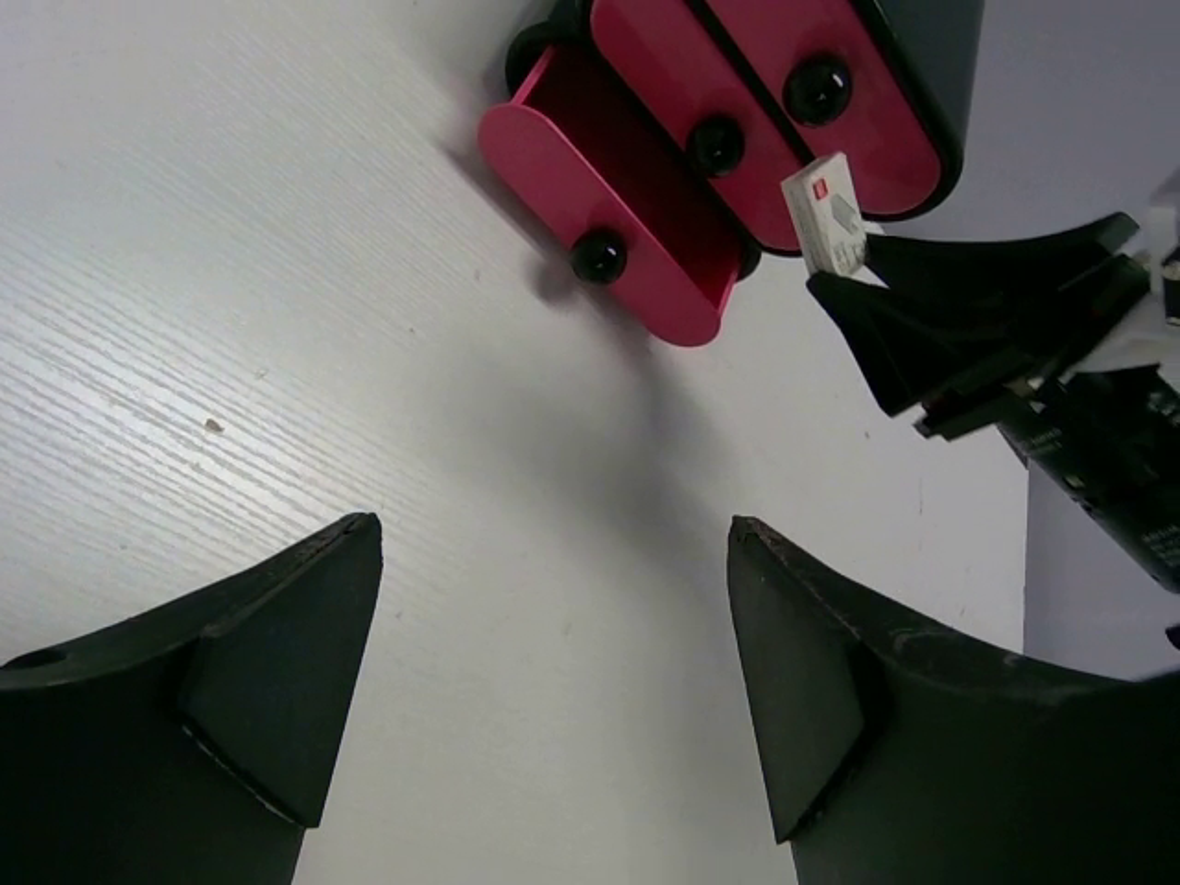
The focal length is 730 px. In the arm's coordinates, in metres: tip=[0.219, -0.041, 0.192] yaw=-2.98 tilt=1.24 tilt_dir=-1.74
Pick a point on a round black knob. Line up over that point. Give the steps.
Round black knob: pixel (817, 93)
Spot straight below the gripper: (240, 567)
Error right in the image ≈ 0.171 m
Error up in the image ≈ 0.209 m
Image right, in the arm's axes = (cos(yaw), sin(yaw)) = (cos(-2.98), sin(-2.98)) = (-0.987, -0.161)
Image up, in the arm's axes = (-sin(yaw), cos(yaw)) = (0.161, -0.987)
Move = error right · image right + error up · image up = 0.171 · (-0.987, -0.161) + 0.209 · (0.161, -0.987) = (-0.135, -0.234) m
New position = tip + move = (0.219, -0.041) + (-0.135, -0.234) = (0.084, -0.275) m
Length of the move = √((-0.135)² + (-0.234)²) = 0.270 m
Lined up before moving (within 0.02 m)? 0.270 ≥ 0.02, so no
